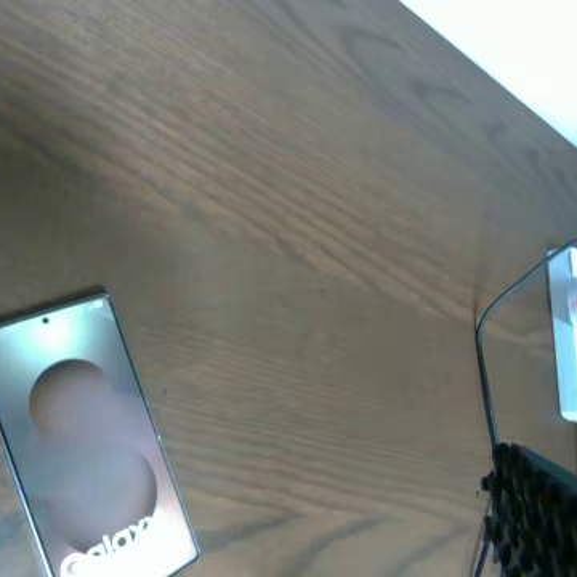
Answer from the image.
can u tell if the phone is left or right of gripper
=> left
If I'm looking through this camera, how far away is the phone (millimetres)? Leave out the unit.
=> 279
